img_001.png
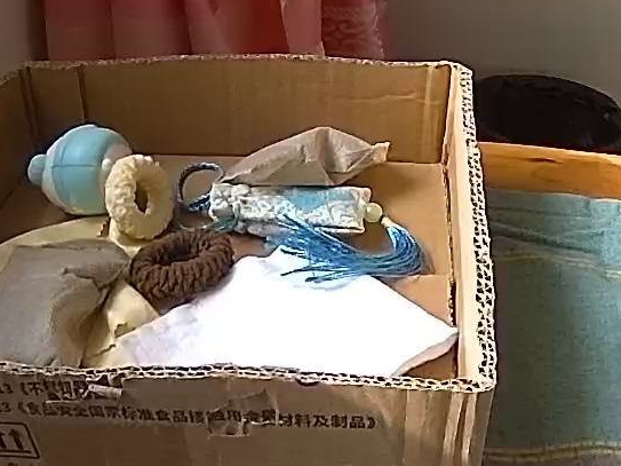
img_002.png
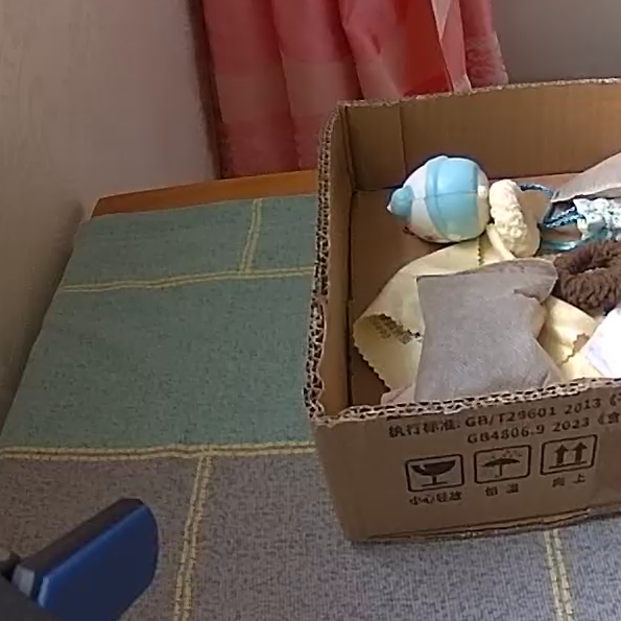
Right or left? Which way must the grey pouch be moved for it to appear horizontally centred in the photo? left
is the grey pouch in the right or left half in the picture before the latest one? left
